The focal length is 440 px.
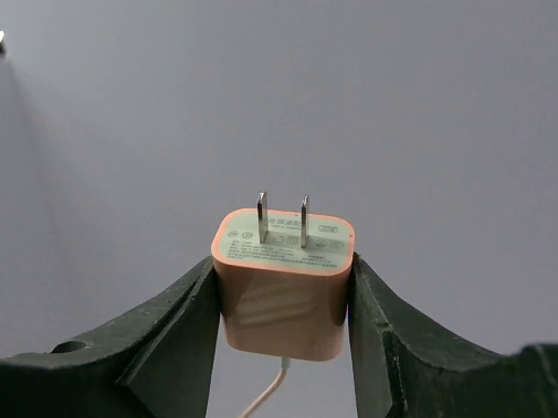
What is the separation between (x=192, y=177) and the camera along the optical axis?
0.717 metres

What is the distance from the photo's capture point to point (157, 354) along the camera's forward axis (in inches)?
3.16

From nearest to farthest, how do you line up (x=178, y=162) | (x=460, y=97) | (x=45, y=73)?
(x=460, y=97)
(x=178, y=162)
(x=45, y=73)

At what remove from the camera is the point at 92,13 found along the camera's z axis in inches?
28.18

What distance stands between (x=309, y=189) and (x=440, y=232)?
0.637ft

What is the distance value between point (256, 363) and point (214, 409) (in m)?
0.155

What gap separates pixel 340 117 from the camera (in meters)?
0.597

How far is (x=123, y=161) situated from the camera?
766 millimetres

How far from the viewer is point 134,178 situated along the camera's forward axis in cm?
76.5

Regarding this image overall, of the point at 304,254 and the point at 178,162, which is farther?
the point at 178,162

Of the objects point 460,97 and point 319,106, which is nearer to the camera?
point 460,97

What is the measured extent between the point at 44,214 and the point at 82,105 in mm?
258

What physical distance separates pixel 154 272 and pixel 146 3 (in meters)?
0.451

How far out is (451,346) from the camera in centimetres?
7.3

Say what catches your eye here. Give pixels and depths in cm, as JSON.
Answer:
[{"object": "pink plug", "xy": [285, 255], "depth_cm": 12.5}]

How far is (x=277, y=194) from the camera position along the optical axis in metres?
0.666

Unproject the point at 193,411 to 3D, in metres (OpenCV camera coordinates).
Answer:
(-0.021, 0.050, 0.106)

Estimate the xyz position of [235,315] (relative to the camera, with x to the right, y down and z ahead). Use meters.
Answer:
(-0.013, 0.033, 0.134)
